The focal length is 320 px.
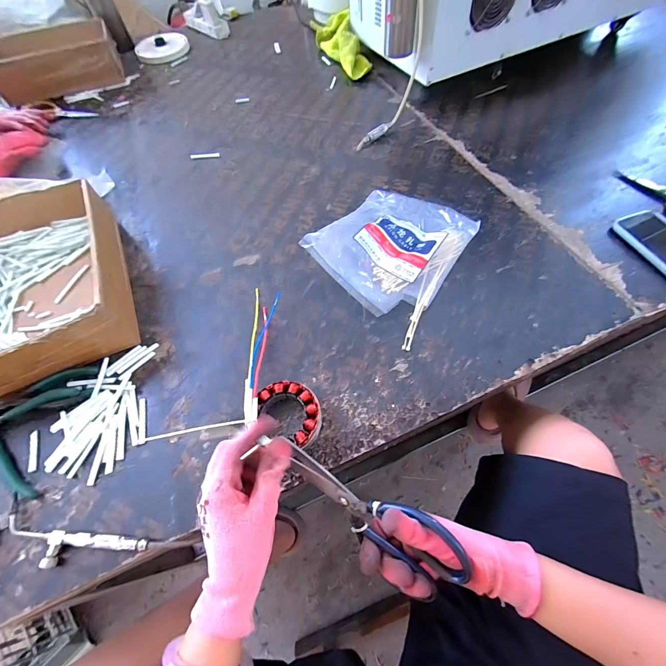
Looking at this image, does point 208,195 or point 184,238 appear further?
point 208,195

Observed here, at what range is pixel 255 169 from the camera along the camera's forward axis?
2.220ft

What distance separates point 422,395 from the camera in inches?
15.76

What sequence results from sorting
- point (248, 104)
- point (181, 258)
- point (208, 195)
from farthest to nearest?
point (248, 104)
point (208, 195)
point (181, 258)

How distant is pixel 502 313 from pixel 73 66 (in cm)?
120.6

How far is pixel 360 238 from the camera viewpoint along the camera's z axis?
488 millimetres

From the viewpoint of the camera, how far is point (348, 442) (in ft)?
1.25

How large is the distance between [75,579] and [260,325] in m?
0.34

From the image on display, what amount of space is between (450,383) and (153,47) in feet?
4.25

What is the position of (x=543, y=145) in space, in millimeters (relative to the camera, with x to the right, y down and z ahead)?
(433, -385, 643)

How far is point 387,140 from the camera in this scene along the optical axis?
688mm

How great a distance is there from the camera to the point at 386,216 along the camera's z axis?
1.768 ft

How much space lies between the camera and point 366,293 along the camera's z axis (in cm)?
46.1

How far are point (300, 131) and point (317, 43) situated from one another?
42.1cm

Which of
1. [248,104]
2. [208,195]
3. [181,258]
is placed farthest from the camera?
[248,104]

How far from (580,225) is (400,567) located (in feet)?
1.91

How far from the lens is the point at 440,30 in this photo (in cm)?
62.9

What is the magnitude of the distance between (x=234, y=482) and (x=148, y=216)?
563 millimetres

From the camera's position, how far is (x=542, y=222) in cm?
53.6

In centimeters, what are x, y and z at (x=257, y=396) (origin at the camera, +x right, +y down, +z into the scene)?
(-9.1, 7.7, 38.7)

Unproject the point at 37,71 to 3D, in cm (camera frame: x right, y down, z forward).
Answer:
(-74.4, -65.9, 81.9)

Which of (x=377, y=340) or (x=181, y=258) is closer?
(x=377, y=340)

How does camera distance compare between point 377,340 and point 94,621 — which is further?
point 94,621
